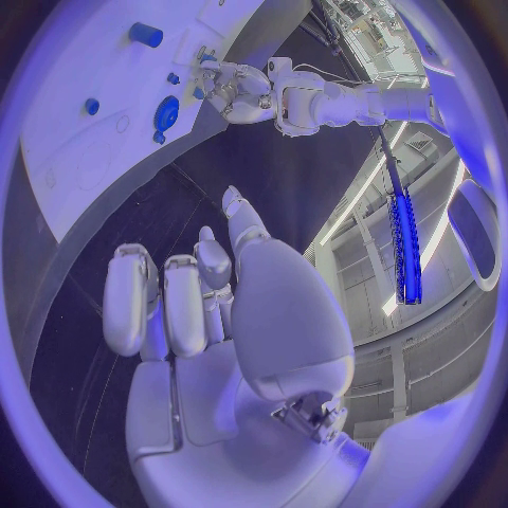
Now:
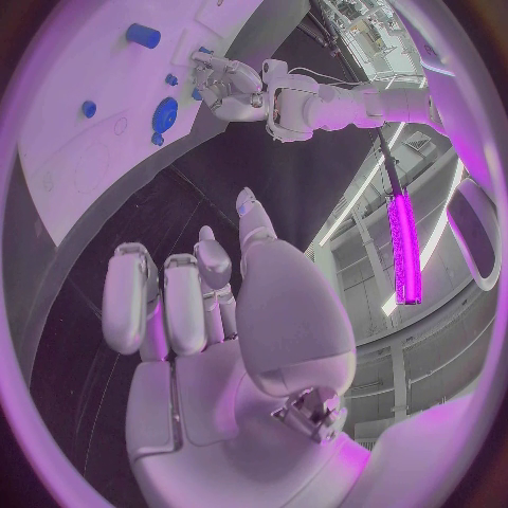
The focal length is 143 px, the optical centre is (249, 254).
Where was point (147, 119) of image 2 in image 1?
[149, 117]
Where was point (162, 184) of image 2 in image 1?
[163, 182]
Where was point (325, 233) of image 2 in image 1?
[326, 232]
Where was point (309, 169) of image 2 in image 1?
[310, 168]
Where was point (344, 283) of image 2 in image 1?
[344, 282]
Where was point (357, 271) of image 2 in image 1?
[357, 271]
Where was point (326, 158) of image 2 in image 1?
[327, 157]
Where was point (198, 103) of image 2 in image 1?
[199, 102]
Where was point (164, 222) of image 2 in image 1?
[165, 220]
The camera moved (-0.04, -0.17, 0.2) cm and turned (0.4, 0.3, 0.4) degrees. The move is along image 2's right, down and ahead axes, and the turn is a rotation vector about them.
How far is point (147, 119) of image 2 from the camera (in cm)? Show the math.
In image 1: (149, 117)
Lens distortion: too large to triangulate
Depth by eye ≈ 16.6 cm
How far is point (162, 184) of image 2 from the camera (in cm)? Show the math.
In image 1: (163, 182)
Lens distortion: too large to triangulate
Depth by eye ≈ 70.6 cm
